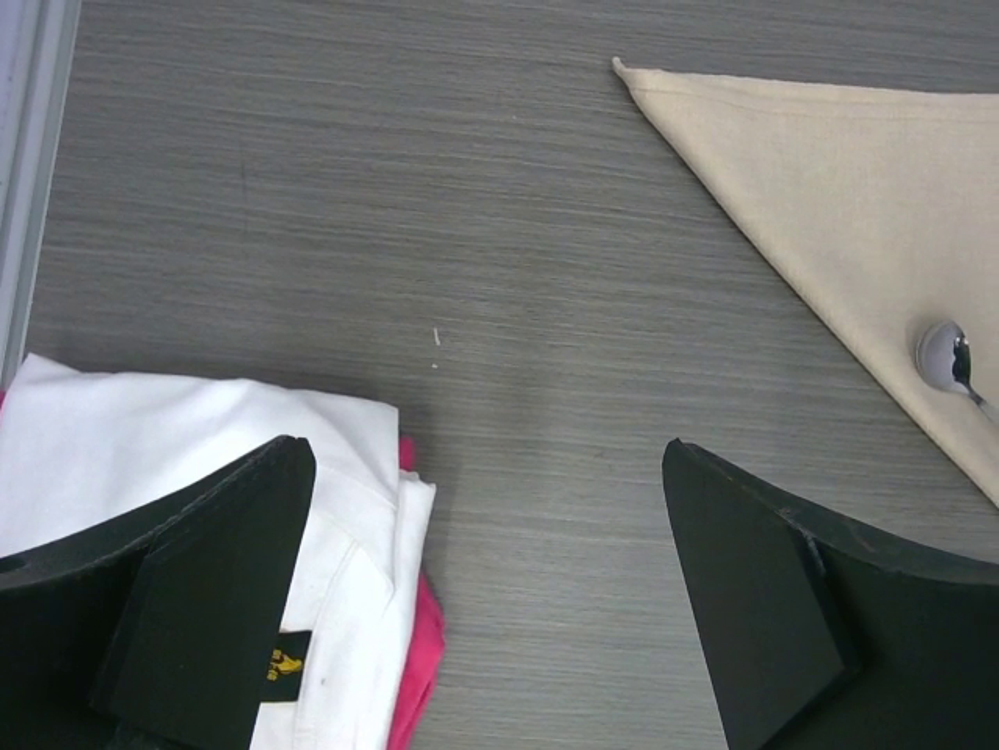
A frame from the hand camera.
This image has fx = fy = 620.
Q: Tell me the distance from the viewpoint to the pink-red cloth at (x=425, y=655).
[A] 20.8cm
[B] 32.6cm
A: B
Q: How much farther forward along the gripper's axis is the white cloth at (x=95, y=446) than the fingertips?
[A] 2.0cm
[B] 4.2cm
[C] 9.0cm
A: C
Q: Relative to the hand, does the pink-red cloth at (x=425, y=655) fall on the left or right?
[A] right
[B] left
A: B
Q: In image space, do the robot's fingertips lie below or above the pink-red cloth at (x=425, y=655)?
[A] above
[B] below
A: A
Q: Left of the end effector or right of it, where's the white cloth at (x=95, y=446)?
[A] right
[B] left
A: B
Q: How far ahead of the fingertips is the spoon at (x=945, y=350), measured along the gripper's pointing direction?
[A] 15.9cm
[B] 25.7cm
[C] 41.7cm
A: A
